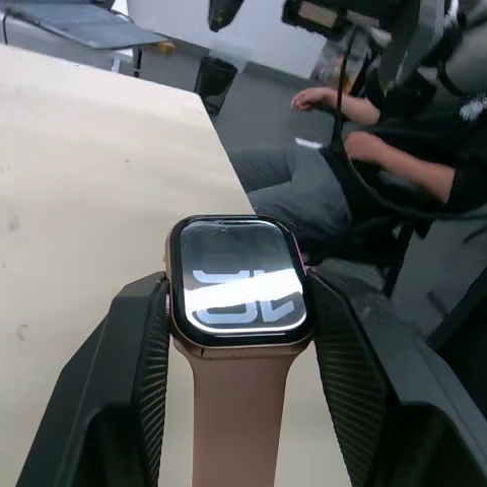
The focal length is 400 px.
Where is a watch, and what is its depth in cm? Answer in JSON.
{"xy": [241, 324], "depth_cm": 9.0}
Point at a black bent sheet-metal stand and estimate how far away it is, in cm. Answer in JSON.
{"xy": [395, 369], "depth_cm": 6.0}
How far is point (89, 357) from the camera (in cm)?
6.7
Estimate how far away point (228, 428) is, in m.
0.098
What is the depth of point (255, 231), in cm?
11.1
